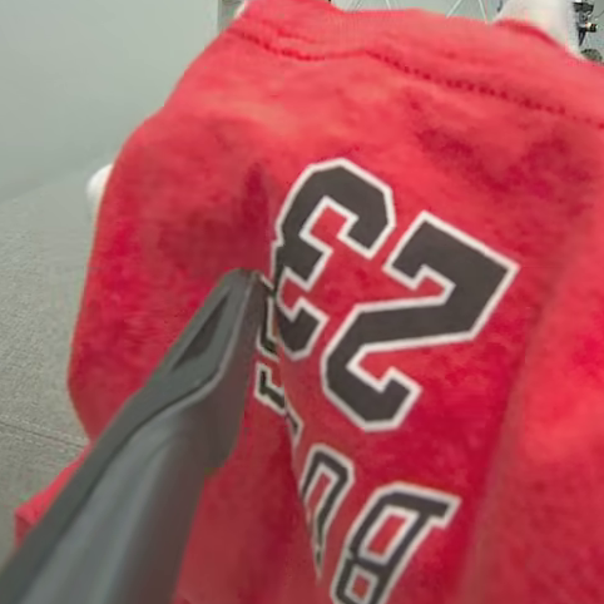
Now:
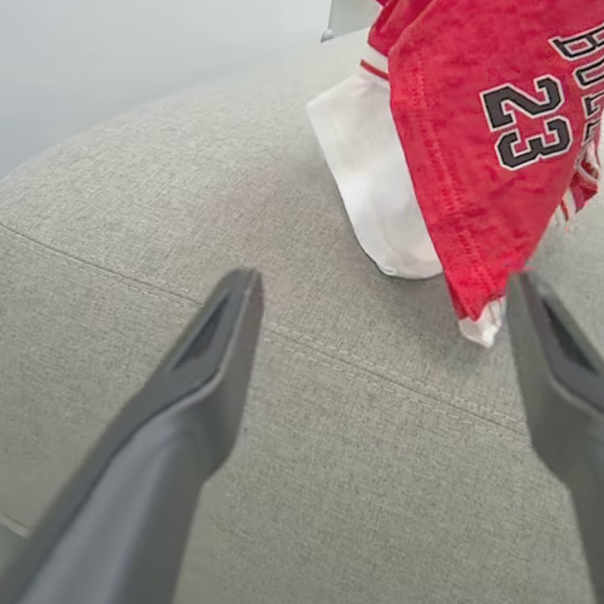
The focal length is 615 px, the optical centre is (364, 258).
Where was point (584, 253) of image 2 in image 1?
hidden
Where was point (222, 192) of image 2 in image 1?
[37, 309]
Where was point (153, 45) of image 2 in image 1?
[23, 130]
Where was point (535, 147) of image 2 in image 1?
moved
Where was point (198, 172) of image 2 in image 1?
[17, 290]
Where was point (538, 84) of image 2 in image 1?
moved
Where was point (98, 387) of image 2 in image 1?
out of view
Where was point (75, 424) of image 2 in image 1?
out of view
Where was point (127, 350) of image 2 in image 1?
out of view
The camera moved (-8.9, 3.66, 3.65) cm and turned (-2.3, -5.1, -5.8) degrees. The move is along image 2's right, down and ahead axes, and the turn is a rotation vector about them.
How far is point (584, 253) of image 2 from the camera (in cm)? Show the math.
In image 1: hidden, so can't triangulate
Depth by eye ≈ 36.8 cm
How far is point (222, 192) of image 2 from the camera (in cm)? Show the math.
In image 1: (37, 309)
Lens distortion: small
Without the rotation = (37, 309) rotated by (2.3, 5.1, 5.8) degrees = (102, 253)
Disparity in x = 102 − 222 = -120 px
Pixels from centre = 102 − 364 = -262 px
Depth = (focal length × move right − pixels from centre × move ahead) ÷ disparity = (615 × (-8.9) − (-262) × 3.65) ÷ (-120) = (-5473.5 − (-956.3)) ÷ (-120) = -4517.2 ÷ (-120) = 37.6 cm
